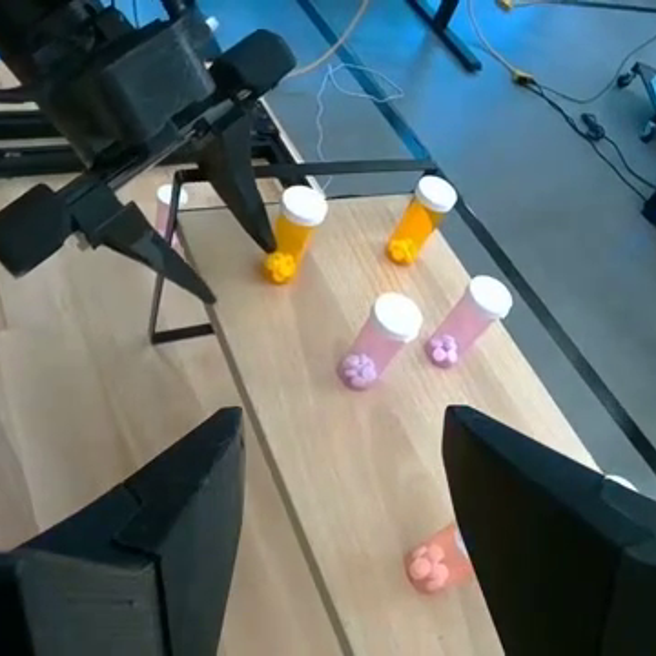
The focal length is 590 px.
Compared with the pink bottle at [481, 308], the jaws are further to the left in the image.
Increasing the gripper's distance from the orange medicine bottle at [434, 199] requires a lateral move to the left.
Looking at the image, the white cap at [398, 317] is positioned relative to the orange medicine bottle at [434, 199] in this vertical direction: down.
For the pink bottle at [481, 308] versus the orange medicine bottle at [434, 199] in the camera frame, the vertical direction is down.
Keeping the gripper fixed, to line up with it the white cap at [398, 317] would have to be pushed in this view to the left.
